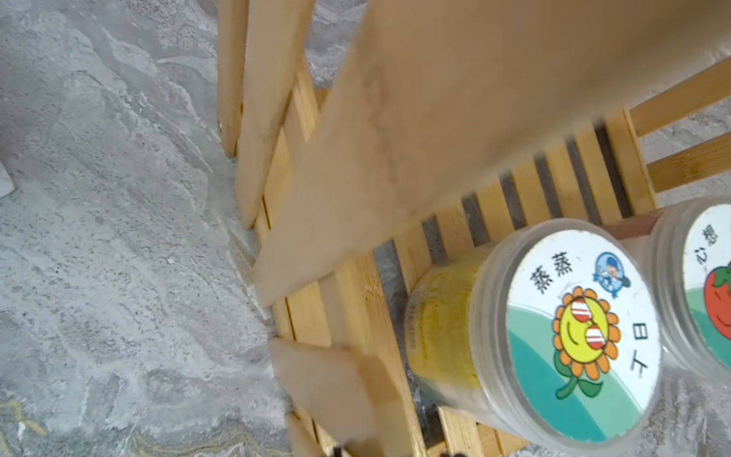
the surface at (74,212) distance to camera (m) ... 0.21
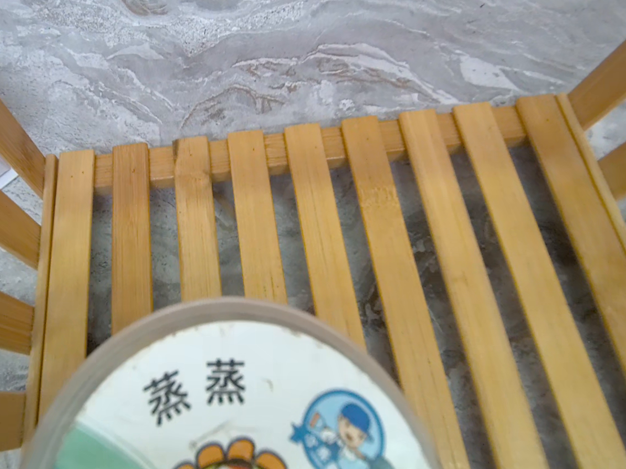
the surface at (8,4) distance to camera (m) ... 0.23
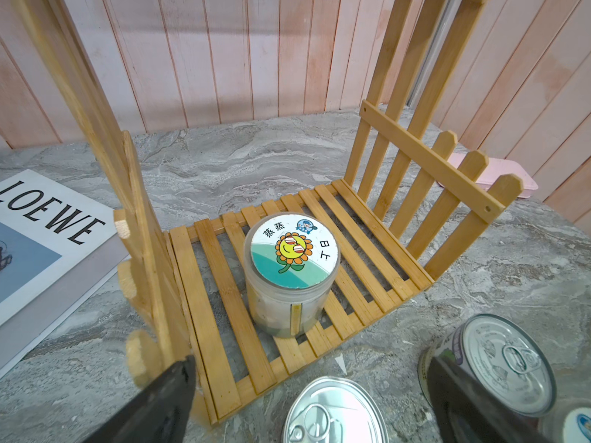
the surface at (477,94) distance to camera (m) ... 0.58
